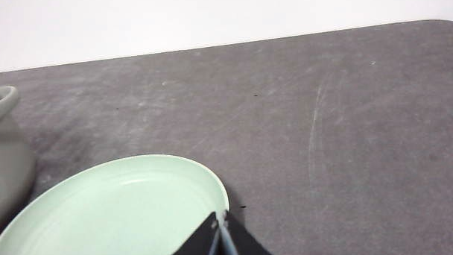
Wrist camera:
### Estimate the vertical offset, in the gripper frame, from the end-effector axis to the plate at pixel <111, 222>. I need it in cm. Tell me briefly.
It's 10.1 centimetres down.

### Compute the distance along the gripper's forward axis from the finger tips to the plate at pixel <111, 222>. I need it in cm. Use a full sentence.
The remaining forward travel before the fingers are even with the plate at pixel <111, 222> is 15.6 centimetres.

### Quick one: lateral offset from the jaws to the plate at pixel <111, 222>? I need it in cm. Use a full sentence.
Taken left-right from the claw, the plate at pixel <111, 222> is located 10.2 centimetres to the left.

